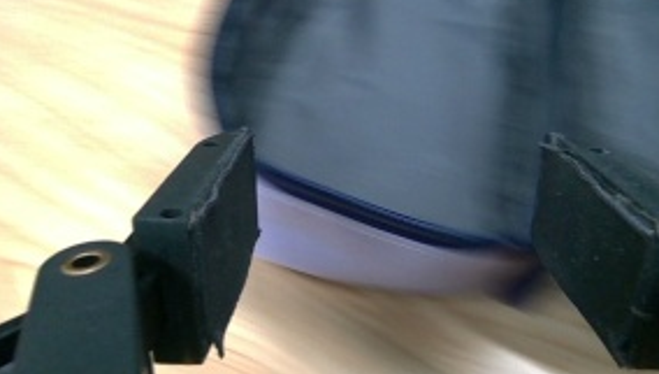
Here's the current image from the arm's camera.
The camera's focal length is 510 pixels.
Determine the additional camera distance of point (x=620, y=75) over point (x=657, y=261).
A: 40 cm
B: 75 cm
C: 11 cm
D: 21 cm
C

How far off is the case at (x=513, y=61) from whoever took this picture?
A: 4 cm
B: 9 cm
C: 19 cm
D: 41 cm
C

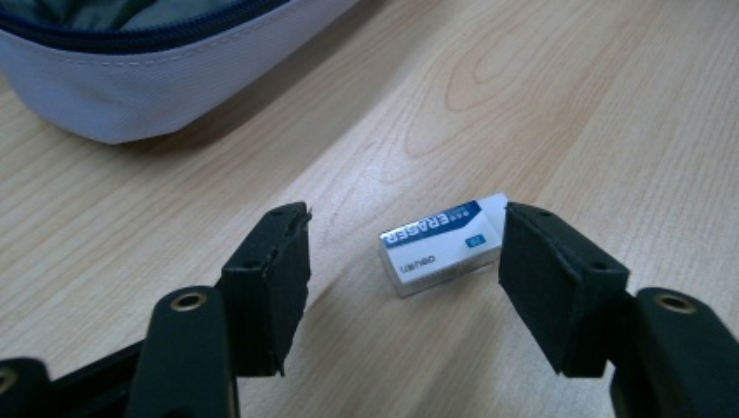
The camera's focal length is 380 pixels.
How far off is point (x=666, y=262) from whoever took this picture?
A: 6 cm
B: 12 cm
B

